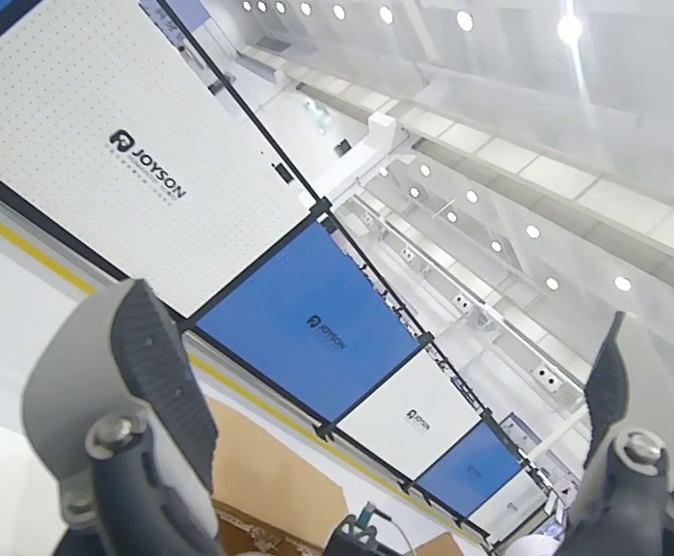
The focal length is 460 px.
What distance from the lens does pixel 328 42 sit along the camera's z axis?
8044 mm

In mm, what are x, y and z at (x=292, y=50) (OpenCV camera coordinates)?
(-765, -3960, 8206)

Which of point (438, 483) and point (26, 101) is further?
point (438, 483)

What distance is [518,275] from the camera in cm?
706.5

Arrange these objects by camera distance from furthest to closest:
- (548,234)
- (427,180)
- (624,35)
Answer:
(427,180)
(548,234)
(624,35)

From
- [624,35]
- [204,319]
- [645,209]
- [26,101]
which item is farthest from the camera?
[645,209]

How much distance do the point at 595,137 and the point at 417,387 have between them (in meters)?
3.795

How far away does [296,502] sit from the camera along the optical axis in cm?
52.4

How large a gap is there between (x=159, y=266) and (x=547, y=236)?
18.114 ft

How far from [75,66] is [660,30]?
15.245 feet

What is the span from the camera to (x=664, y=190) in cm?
485.7

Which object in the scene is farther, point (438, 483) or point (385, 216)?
point (385, 216)

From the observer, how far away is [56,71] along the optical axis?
6.469 feet

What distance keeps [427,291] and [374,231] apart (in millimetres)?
1375

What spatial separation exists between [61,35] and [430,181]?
617.3 cm

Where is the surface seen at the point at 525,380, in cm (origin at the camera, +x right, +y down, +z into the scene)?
(267.5, 146.5, 628.0)

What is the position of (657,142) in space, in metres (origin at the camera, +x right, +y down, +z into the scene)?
(3.404, -1.458, 4.579)

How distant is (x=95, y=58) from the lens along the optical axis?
1995 mm

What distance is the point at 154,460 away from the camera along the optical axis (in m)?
0.075

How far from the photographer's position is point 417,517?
3.878 metres

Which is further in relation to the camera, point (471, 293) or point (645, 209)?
point (471, 293)

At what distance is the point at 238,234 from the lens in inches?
100.98

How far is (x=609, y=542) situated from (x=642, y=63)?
18.122 feet
